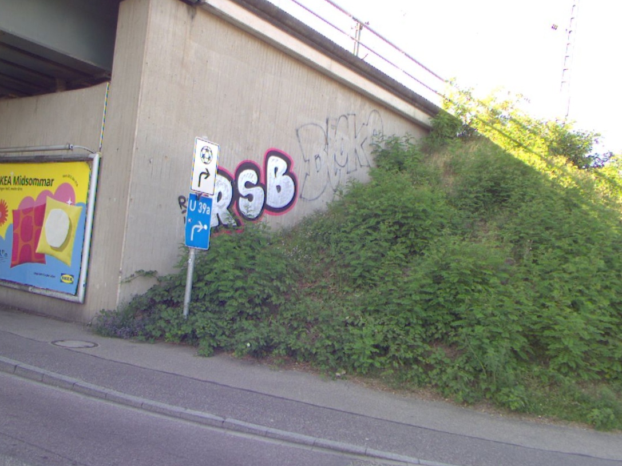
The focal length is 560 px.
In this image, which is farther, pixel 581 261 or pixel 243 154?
pixel 243 154

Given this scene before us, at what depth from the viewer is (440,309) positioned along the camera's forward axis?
354 inches

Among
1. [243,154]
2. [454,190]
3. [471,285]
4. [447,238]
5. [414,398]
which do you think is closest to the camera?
[414,398]

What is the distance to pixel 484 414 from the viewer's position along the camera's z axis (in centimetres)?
734

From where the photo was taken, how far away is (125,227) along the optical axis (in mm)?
9980

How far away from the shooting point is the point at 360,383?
795 centimetres

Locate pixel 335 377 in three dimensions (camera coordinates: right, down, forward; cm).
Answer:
(33, 193, 781)

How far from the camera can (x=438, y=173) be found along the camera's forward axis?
14.7m

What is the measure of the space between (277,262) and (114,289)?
3141 mm

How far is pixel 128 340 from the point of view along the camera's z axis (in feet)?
29.5

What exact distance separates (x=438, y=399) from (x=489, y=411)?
645 mm

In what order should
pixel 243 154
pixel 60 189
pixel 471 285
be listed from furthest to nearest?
pixel 243 154 > pixel 60 189 > pixel 471 285

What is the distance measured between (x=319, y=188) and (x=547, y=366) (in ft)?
23.3

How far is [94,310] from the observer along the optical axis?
33.3ft

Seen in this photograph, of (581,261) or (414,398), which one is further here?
(581,261)

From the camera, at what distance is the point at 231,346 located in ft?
28.6

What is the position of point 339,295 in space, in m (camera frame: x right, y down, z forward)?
(0.51, 1.09, 10.24)

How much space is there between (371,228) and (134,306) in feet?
16.0

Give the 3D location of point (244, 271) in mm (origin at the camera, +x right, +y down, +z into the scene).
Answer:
(-1258, 701, 10485)

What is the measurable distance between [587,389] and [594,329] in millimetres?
801

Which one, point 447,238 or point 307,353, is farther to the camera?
point 447,238

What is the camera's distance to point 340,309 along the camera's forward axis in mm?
9696

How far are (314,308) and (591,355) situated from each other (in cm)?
405
